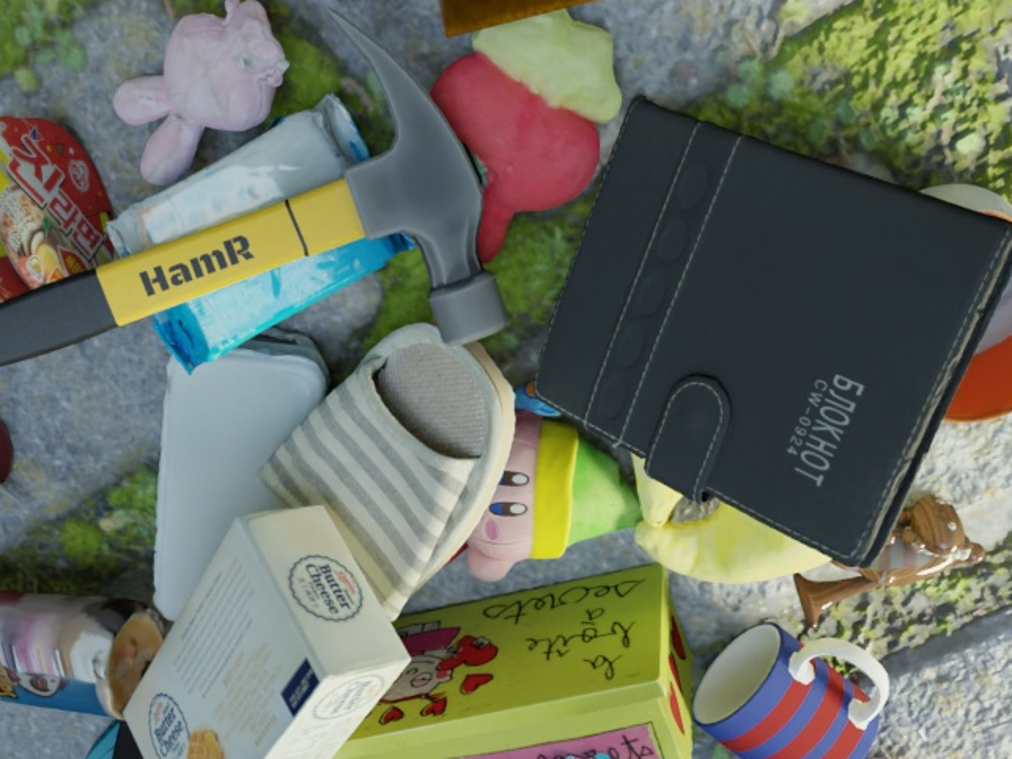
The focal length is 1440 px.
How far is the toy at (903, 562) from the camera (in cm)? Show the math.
Endpoints: (796, 590), (961, 523)
True size ≈ 9.9 cm
Size in the image = √((961 - 796)² + (590 - 523)²) = 178 px
Depth = focal length · true size / size in the image = 1440 · 9.9 / 178 = 80.1 cm
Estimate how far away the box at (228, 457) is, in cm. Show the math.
Endpoints: (298, 333), (169, 621)
True size ≈ 18.9 cm
Size in the image = √((298 - 169)² + (621 - 333)²) = 316 px
Depth = focal length · true size / size in the image = 1440 · 18.9 / 316 = 86.1 cm
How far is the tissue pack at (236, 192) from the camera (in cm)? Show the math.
Endpoints: (119, 256), (355, 123)
True size ≈ 14.2 cm
Size in the image = √((355 - 119)² + (256 - 123)²) = 271 px
Depth = focal length · true size / size in the image = 1440 · 14.2 / 271 = 75.5 cm
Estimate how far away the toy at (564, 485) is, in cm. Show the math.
Endpoints: (540, 402), (483, 581)
True size ≈ 10.5 cm
Size in the image = √((540 - 483)² + (581 - 402)²) = 188 px
Depth = focal length · true size / size in the image = 1440 · 10.5 / 188 = 80.4 cm
